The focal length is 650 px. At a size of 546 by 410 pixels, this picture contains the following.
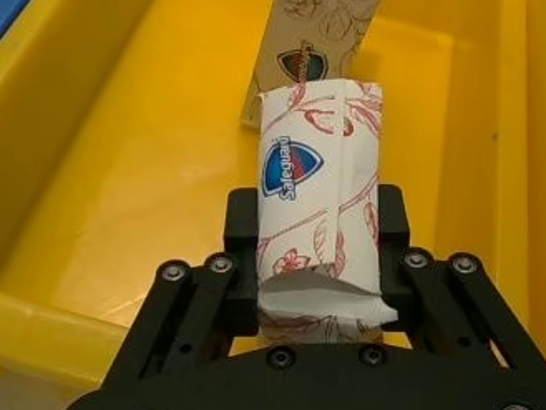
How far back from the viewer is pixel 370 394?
4.52 inches

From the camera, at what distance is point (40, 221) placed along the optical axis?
25.7cm

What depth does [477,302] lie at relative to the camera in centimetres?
14.5

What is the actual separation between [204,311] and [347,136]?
0.050m

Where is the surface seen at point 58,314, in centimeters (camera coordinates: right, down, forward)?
(-5.3, 2.7, 16.5)

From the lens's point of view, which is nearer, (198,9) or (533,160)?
(533,160)

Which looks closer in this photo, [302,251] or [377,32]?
[302,251]

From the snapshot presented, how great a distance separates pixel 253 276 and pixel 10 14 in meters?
0.136

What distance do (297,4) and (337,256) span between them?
0.111 m

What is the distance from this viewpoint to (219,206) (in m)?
0.271

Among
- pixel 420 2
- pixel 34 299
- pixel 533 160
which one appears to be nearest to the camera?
pixel 533 160

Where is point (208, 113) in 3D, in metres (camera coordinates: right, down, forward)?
(-0.029, -0.042, 0.294)

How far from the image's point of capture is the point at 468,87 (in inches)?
11.74

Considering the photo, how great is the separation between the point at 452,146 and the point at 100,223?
0.156m

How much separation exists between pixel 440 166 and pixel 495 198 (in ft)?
0.271

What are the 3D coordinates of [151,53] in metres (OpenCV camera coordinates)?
(-0.058, -0.073, 0.308)

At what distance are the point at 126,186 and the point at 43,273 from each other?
0.047m

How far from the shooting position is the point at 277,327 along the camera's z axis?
0.498ft

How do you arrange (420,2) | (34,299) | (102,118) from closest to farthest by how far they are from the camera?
(34,299), (102,118), (420,2)

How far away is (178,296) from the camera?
0.147 m

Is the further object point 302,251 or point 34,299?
point 34,299

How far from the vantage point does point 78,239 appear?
0.838 feet

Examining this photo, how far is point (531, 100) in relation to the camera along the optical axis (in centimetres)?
23.0
